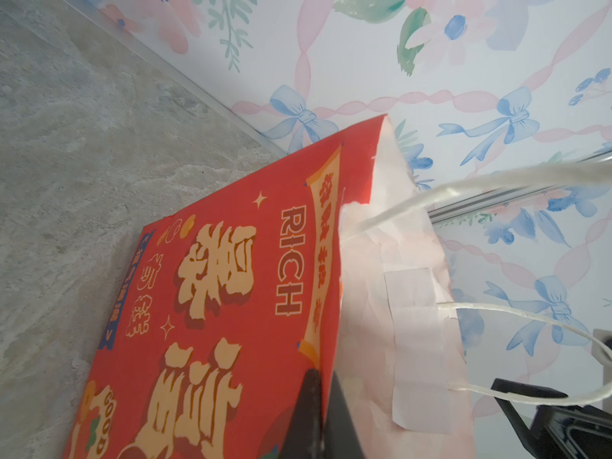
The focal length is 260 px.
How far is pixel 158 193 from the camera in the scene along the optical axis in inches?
12.54

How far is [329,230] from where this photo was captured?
0.11m

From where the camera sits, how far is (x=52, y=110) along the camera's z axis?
0.27m

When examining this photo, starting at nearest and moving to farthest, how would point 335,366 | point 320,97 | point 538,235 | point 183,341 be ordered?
point 183,341 < point 335,366 < point 320,97 < point 538,235

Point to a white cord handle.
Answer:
(520, 314)

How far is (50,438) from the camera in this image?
206mm

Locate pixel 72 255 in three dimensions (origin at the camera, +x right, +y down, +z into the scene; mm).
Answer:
(-208, 22, 246)

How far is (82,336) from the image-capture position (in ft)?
0.77

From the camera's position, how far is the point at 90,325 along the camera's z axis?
0.24 meters

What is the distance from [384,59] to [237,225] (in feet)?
1.21

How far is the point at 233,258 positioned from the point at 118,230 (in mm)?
193

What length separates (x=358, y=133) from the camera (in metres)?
0.13

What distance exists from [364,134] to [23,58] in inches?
13.20

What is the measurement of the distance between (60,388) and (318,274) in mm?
252

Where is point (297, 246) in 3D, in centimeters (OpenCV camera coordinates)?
(-0.3, 0.8, 12.2)

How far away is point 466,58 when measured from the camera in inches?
15.19

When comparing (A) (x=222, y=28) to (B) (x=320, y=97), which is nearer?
(A) (x=222, y=28)
